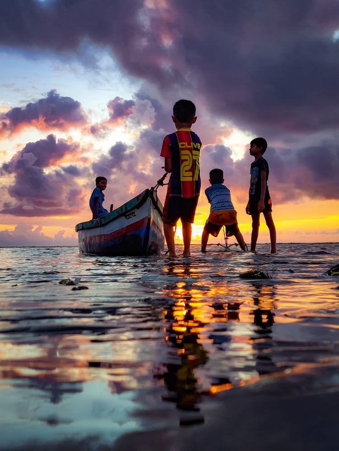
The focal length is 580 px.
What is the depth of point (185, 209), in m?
4.893
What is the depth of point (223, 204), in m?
5.829
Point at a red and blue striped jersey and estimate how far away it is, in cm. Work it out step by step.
Position in the image: (183, 163)
Edges: (181, 128), (185, 197)
Size in pixels = √((185 − 181)² + (197 − 128)²) = 69 px
True size ≈ 57.1 cm
Depth = focal length × true size ÷ size in pixels = 580 × 57.1 ÷ 69 = 480.0 cm
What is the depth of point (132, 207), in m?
5.718
